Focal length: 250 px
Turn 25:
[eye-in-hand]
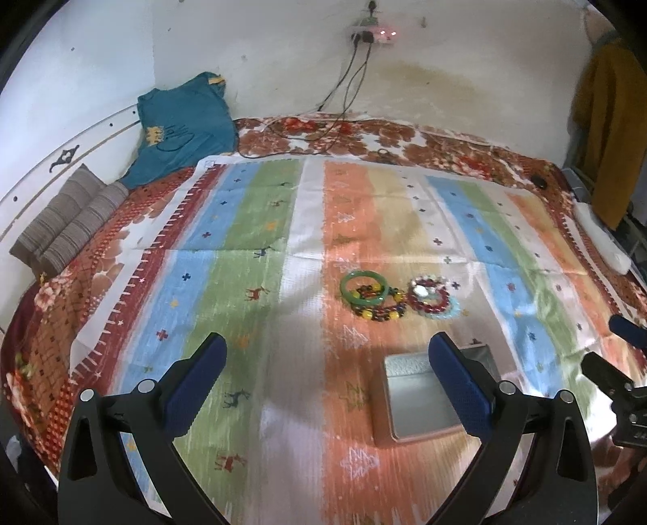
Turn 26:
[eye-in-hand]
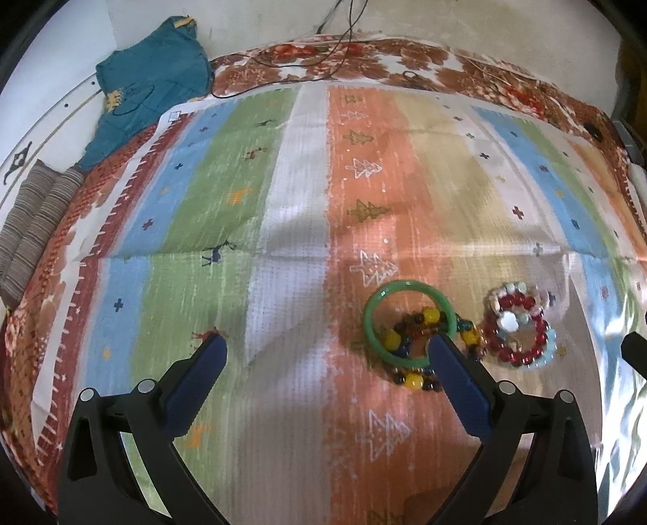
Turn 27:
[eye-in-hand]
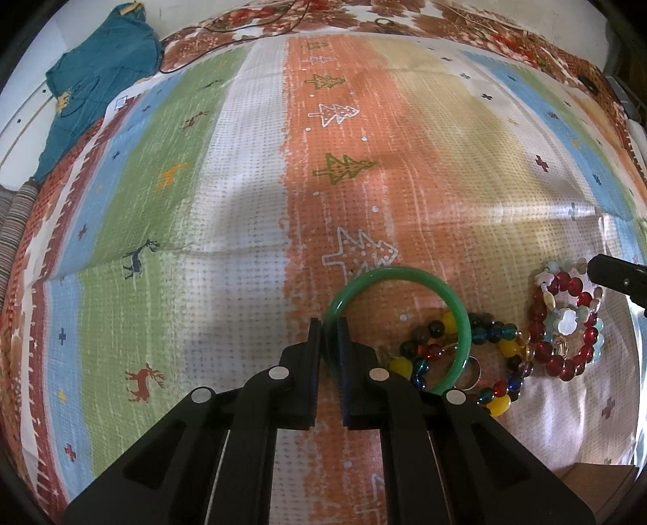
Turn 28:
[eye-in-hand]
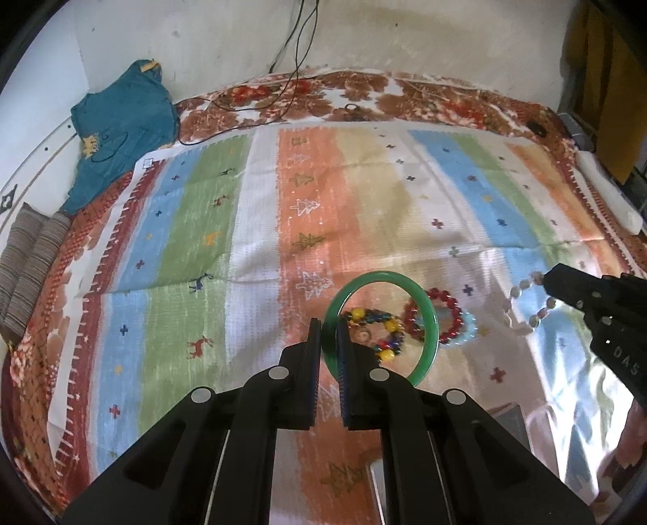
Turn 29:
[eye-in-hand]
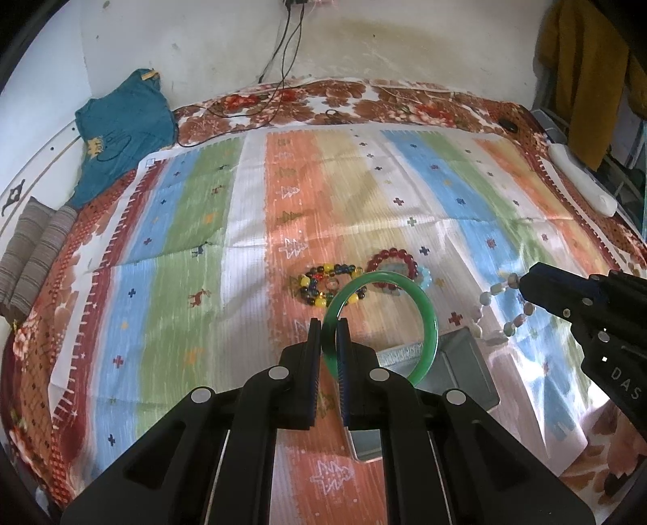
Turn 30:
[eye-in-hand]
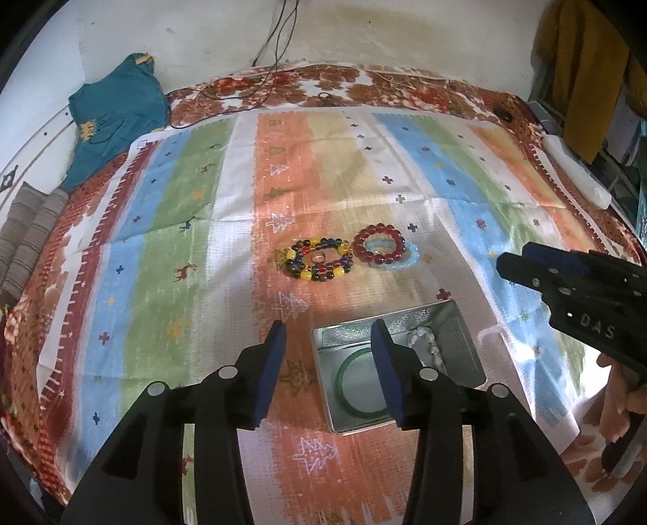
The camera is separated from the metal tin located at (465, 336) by 20.0 cm.
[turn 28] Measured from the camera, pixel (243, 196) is 37.9 cm away.
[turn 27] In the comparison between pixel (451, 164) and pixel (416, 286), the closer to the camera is pixel (416, 286).
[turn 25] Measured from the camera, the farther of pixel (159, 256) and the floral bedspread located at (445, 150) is the floral bedspread located at (445, 150).
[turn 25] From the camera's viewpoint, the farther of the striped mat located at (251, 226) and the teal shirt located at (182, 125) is the teal shirt.
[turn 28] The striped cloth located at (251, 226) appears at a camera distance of 34.3 cm.
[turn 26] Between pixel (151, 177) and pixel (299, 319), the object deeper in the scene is pixel (151, 177).
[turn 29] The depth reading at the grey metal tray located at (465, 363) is 21.3 cm.
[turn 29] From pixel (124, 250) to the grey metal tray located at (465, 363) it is 56.5 cm.
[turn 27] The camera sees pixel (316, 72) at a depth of 21.5 cm.
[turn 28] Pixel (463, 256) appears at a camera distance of 30.5 cm.
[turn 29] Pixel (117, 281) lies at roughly 31.3 cm from the camera.
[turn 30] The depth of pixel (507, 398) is 5.8 cm.
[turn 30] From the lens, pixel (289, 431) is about 19.7 cm away.
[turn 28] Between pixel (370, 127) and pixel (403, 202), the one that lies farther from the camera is pixel (370, 127).
